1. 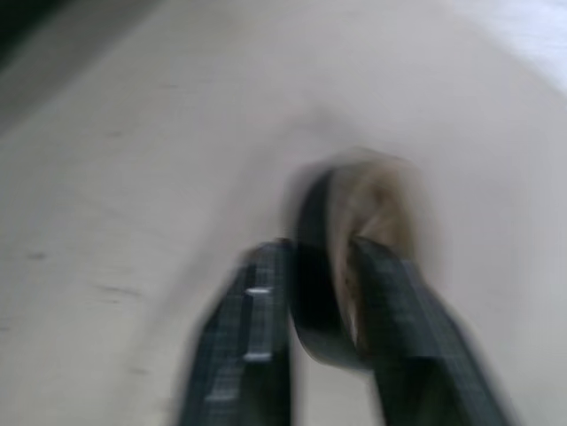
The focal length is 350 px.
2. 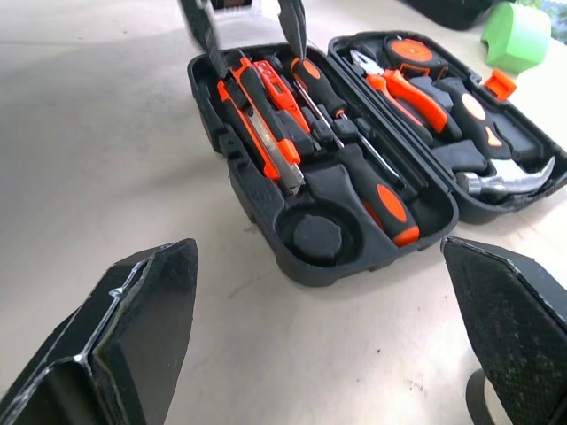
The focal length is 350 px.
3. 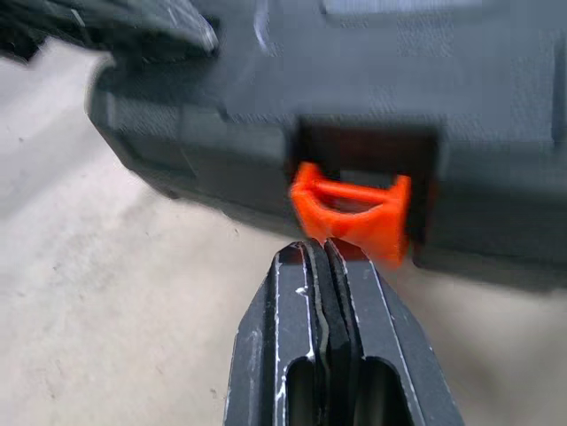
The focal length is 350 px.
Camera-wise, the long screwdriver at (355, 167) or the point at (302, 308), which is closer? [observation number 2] the point at (302, 308)
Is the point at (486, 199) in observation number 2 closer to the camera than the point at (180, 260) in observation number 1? no
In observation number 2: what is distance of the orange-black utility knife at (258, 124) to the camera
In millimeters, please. 277 mm
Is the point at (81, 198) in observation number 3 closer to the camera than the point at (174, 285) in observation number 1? no
